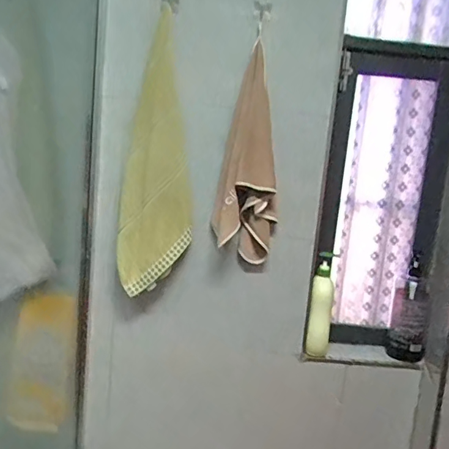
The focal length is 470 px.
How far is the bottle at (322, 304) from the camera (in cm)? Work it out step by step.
Edge pixels: (328, 251), (314, 357)
Actual size ~ 28.6 cm
Size in the image = sqrt((328 - 314)**2 + (357 - 251)**2) = 107 px
Depth = focal length * actual size / size in the image = 470 * 28.6 / 107 = 125.6 cm
